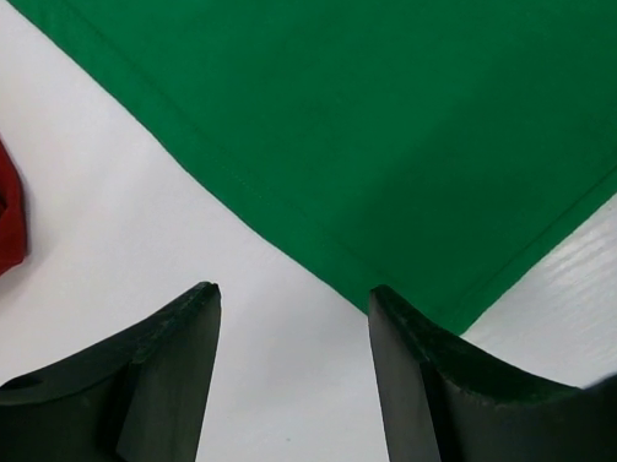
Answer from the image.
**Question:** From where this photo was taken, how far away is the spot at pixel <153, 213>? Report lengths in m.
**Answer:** 0.244 m

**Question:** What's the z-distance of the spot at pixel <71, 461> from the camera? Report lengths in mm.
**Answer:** 62 mm

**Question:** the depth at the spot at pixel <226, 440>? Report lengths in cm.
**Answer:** 26.7 cm

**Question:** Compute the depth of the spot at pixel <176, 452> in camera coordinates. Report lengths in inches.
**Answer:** 4.3 in

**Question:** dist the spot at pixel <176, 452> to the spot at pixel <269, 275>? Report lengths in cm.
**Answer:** 12.4 cm

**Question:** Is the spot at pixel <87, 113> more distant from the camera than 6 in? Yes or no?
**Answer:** Yes

